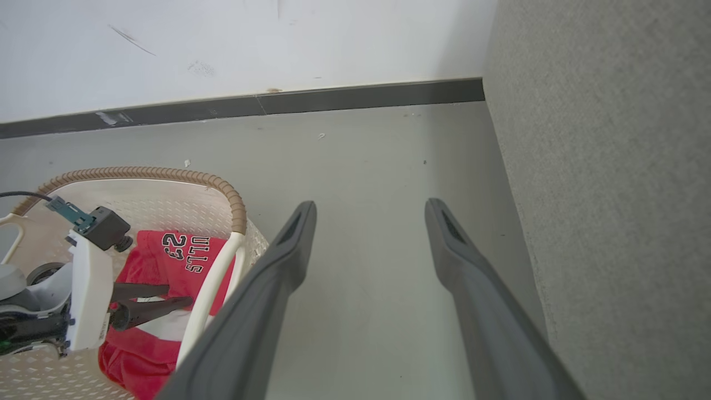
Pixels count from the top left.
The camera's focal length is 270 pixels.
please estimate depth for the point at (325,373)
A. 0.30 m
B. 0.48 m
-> A
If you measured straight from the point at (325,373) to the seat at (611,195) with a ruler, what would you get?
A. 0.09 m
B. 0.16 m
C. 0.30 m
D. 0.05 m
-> C
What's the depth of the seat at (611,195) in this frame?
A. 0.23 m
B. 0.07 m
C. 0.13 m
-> C
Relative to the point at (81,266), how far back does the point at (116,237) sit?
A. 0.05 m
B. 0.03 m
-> A
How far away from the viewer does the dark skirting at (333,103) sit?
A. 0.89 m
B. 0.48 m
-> B
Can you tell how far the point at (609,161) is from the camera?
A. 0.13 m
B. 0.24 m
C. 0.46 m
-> A
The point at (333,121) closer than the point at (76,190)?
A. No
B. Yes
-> A
